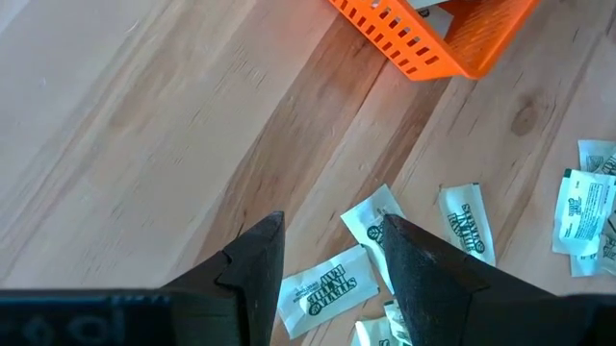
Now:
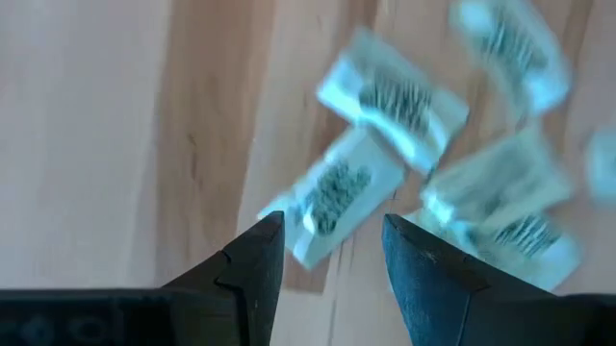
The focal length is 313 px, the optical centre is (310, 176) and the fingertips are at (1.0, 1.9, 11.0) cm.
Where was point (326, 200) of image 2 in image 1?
[321, 292]
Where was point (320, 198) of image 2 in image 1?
[317, 289]
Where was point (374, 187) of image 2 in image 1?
[355, 293]
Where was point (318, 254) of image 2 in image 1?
[301, 329]
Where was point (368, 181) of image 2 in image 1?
[353, 287]
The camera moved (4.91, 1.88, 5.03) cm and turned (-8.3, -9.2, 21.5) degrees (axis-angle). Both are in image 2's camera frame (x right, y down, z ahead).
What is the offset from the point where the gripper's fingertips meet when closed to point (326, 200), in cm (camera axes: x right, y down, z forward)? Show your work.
Same point in image 1: (321, 292)
Lens distortion: small
Without the rotation = (321, 292) rotated by (8.3, 9.2, -21.5) degrees = (403, 225)
Disparity in x = 403 − 326 = 77 px
Pixels from centre = 403 − 310 = 93 px
Depth = (focal length × move right − pixels from centre × move ahead) ÷ disparity = (313 × 4.91 − 93 × 5.03) ÷ 77 = (1536.83 − 467.79) ÷ 77 = 1069.04 ÷ 77 = 13.9 cm
Right of the camera = (x − centre x) × depth ÷ focal length = (326 − 310) × 13.9 ÷ 313 = 0.7 cm
Down from the camera = (y − centre y) × depth ÷ focal length = (200 − 176) × 13.9 ÷ 313 = 1.1 cm
From the fingertips = (right, down, depth) − fingertips = (0.7, 1.1, 13.9) − (1.0, 1.9, 11.0) = (-0.3, -0.8, 2.9) cm
Would closing now pinch that exact spot? no
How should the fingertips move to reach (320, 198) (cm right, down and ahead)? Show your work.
Same point in image 1: (317, 289)
Lens distortion: small
Without the rotation = (317, 289) rotated by (8.3, 9.2, -21.5) degrees = (398, 224)
Disparity in x = 398 − 320 = 78 px
Pixels from centre = 398 − 310 = 88 px
Depth = (focal length × move right − pixels from centre × move ahead) ÷ disparity = (313 × 4.91 − 88 × 5.03) ÷ 78 = (1536.83 − 442.64) ÷ 78 = 1094.19 ÷ 78 = 14.0 cm
Right of the camera = (x − centre x) × depth ÷ focal length = (320 − 310) × 14.0 ÷ 313 = 0.4 cm
Down from the camera = (y − centre y) × depth ÷ focal length = (198 − 176) × 14.0 ÷ 313 = 1.0 cm
From the fingertips = (right, down, depth) − fingertips = (0.4, 1.0, 14.0) − (1.0, 1.9, 11.0) = (-0.6, -0.9, 3.0) cm
Would closing now pinch that exact spot? no
